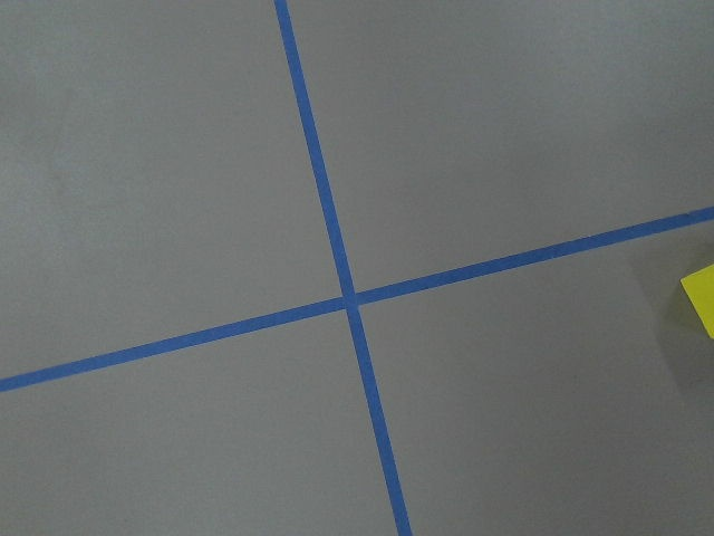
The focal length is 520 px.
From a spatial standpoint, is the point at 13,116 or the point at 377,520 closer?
the point at 377,520

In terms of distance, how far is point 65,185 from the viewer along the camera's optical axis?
1.376 feet

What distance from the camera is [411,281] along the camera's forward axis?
399 mm

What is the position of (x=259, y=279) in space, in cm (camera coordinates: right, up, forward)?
(-7.6, -0.7, 40.4)

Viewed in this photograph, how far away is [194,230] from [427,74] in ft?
0.734

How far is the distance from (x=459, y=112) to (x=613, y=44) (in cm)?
13.4

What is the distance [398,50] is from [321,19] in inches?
2.70

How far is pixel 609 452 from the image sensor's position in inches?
14.99

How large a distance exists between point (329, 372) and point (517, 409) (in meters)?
0.143

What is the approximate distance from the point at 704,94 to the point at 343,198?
294 mm

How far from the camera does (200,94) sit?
1.382 ft

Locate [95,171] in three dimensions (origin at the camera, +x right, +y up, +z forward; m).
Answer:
(-0.212, 0.080, 0.419)

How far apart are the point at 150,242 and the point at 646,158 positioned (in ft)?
1.292

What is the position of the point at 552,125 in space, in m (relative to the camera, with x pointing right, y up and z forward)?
(0.153, 0.113, 0.406)

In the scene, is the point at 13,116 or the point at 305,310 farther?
the point at 13,116

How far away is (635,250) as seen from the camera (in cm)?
39.4

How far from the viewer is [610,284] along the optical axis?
392 millimetres

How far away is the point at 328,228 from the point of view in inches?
15.96

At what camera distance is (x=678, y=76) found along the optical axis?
40.5 cm

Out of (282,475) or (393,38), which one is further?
(393,38)

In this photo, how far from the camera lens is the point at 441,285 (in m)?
0.398
